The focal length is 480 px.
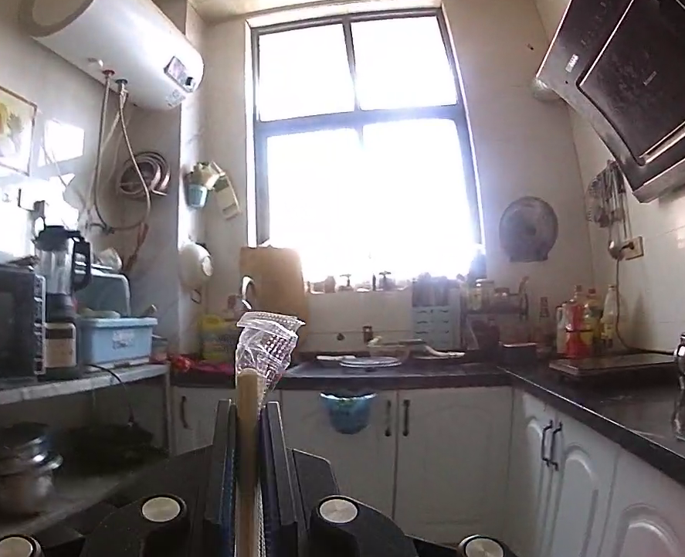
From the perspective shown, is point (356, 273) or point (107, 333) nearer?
point (107, 333)

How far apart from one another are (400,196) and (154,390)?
1447 millimetres

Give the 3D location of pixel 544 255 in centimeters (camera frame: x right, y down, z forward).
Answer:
(94.4, -11.3, 205.8)

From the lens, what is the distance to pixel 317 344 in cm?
218.9

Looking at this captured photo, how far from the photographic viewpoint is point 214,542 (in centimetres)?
6.9

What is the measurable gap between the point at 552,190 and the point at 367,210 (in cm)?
92.6

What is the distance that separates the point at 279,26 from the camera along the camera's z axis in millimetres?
2536

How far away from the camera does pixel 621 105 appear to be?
123.7 centimetres

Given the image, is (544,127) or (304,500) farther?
(544,127)

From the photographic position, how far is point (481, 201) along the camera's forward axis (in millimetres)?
2169

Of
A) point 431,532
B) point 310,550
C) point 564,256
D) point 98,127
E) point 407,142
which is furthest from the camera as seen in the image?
point 407,142

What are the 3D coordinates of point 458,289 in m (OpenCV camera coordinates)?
(0.528, 0.045, 2.114)

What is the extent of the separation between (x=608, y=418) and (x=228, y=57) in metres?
2.517

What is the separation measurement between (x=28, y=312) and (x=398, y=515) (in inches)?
53.70

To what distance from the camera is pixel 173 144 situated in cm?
203.2

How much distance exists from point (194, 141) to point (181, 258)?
2.036ft

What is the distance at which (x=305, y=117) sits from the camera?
2421mm

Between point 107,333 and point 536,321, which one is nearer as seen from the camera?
point 107,333

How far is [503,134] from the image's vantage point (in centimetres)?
218.3

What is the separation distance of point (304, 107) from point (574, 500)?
2211mm

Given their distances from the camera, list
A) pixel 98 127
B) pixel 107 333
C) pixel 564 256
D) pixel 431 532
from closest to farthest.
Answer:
pixel 107 333 → pixel 431 532 → pixel 98 127 → pixel 564 256

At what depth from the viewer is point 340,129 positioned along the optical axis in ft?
7.858

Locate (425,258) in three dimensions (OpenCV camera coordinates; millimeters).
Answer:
(396, -96, 2243)
